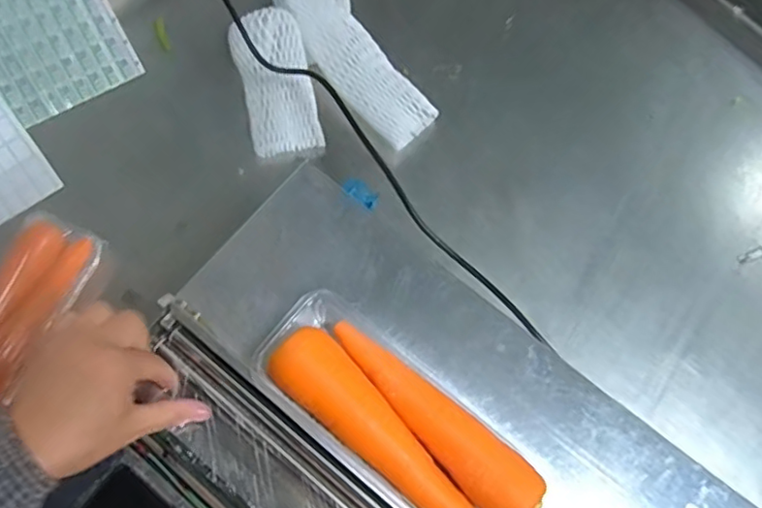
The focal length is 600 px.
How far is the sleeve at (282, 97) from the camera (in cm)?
72.4
